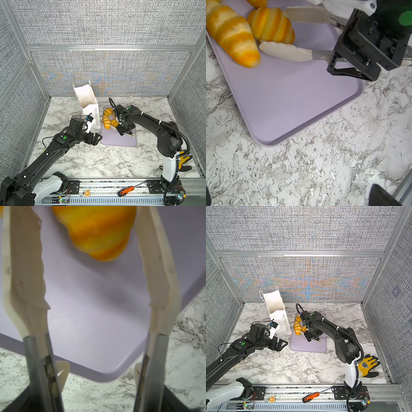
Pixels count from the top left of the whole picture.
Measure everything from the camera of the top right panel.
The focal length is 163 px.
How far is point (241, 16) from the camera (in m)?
0.273
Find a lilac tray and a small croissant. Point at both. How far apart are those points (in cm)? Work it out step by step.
Lilac tray: at (287, 102), depth: about 29.8 cm
Small croissant: at (271, 24), depth: about 27.9 cm
Difference in the image plane: about 12.9 cm
Depth difference = 29.8 - 27.9 = 1.9 cm
Total distance = sqrt(difference in the image plane^2 + depth difference^2) = sqrt(12.9^2 + 1.9^2) = 13.0 cm
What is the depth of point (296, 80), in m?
0.316
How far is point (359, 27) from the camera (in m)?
0.168
